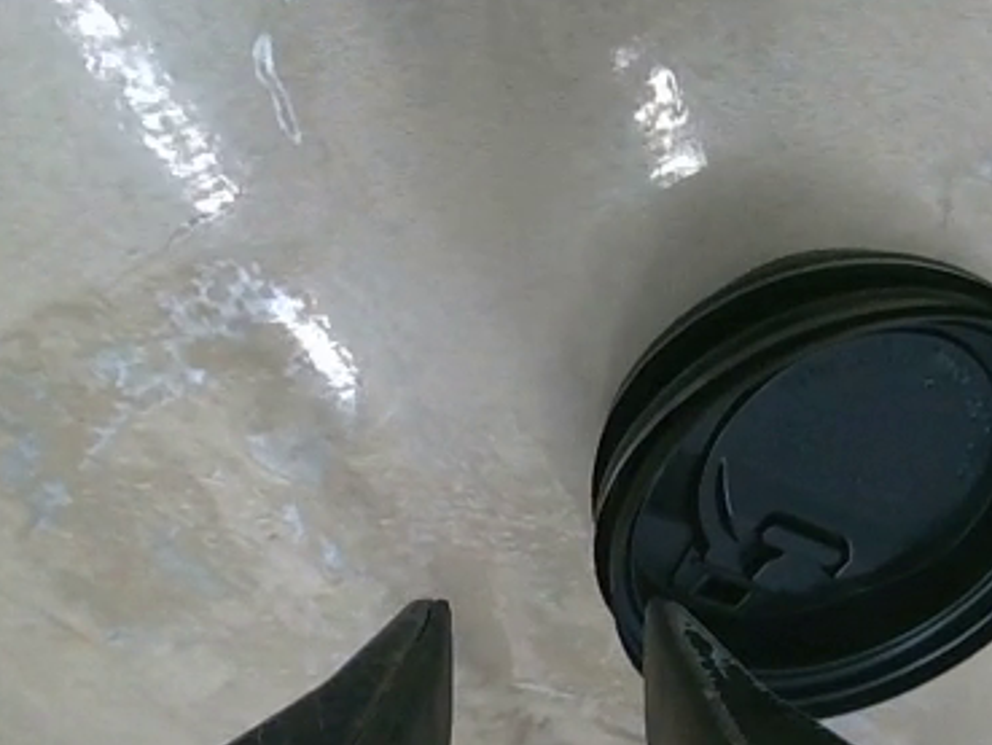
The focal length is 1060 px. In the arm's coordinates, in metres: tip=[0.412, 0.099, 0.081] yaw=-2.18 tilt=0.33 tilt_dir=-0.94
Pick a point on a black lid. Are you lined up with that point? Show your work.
Black lid: at (853, 455)
Going straight down, the gripper lands at: (510, 398)
Error right in the picture ~ 0.061 m
Error up in the picture ~ -0.002 m
Picture right, in the arm's axes = (cos(yaw), sin(yaw)) = (cos(-2.18), sin(-2.18)) = (-0.572, -0.820)
Picture up, in the arm's axes = (-sin(yaw), cos(yaw)) = (0.820, -0.572)
Move = error right * picture right + error up * picture up = 0.061 * (-0.572, -0.820) + (-0.002) * (0.820, -0.572) = (-0.037, -0.049) m
Target = tip + move = (0.412, 0.099) + (-0.037, -0.049) = (0.375, 0.050) m
Length of the move = sqrt((-0.037)**2 + (-0.049)**2) = 0.061 m
Lined up (within 0.02 m)? 0.061 >= 0.02, so no
